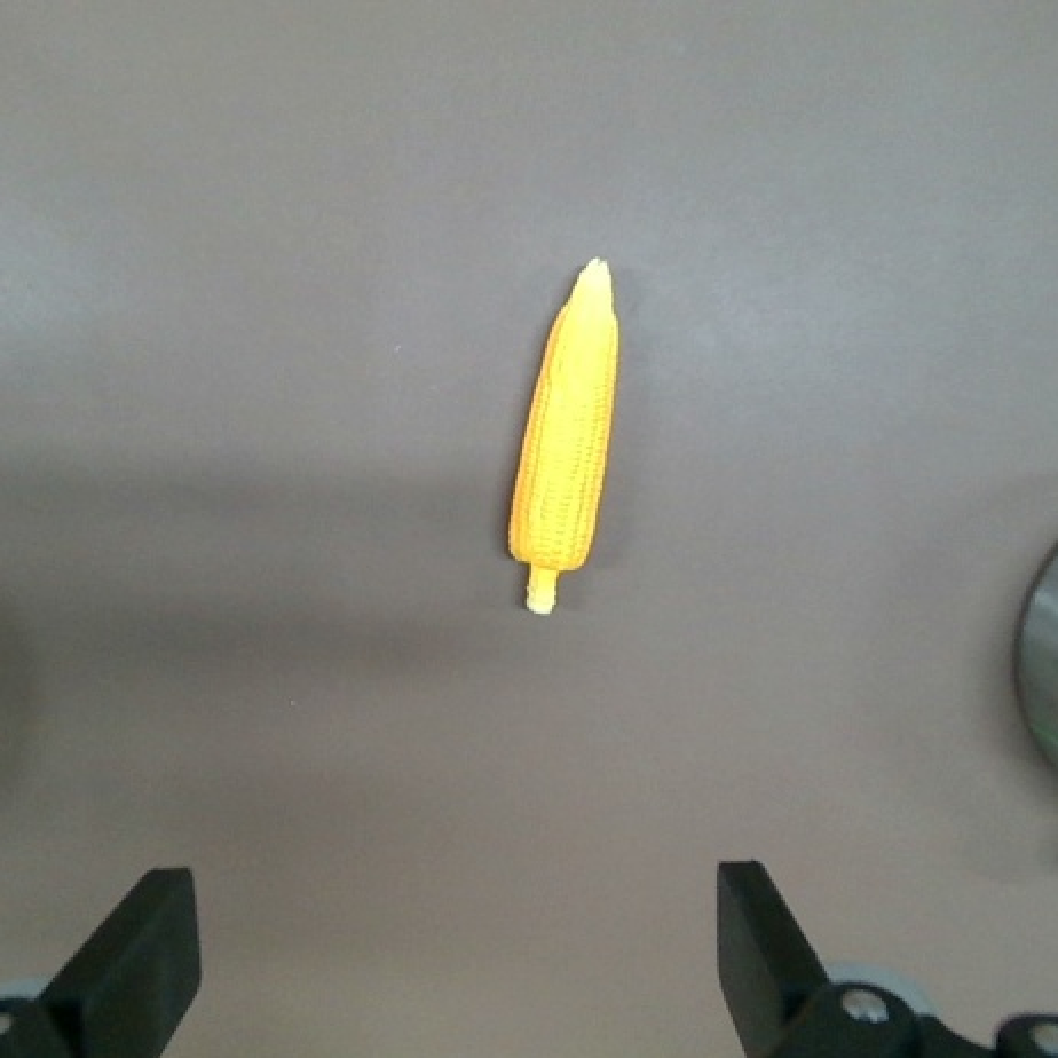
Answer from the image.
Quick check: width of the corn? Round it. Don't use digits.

Five centimetres

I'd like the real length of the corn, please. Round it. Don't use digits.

Twenty-one centimetres

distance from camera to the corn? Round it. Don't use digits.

Fifty centimetres

